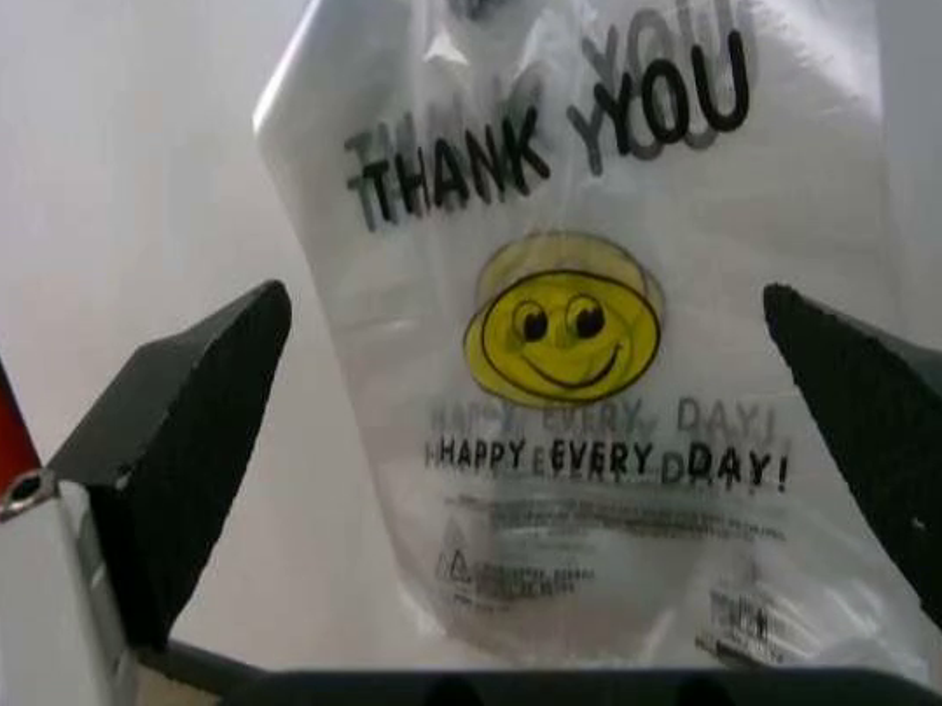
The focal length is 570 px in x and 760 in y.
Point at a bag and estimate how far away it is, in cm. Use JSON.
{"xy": [568, 112], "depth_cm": 28.4}
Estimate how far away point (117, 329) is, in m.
0.594
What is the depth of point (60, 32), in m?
0.503
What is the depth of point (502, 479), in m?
0.358
